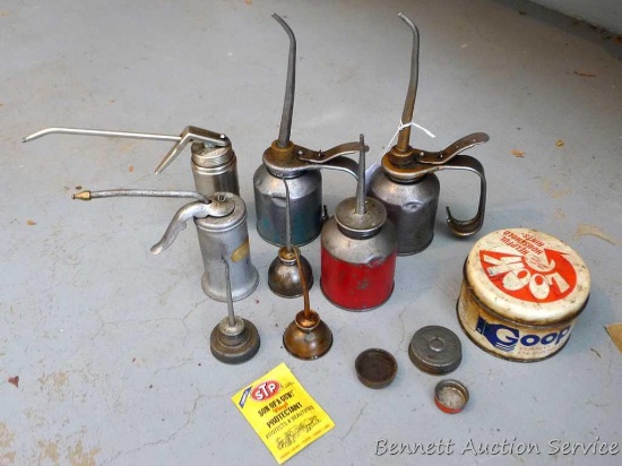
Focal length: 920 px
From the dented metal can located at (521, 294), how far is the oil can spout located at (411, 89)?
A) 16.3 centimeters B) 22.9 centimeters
B
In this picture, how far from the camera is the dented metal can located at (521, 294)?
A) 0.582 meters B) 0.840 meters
B
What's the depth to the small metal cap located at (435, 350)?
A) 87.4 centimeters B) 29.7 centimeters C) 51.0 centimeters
A
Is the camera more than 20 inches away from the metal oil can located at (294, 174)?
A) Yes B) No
A
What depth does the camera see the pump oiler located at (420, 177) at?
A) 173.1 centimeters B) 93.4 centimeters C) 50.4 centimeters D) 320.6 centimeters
B
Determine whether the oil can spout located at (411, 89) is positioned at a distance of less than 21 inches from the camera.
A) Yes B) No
B
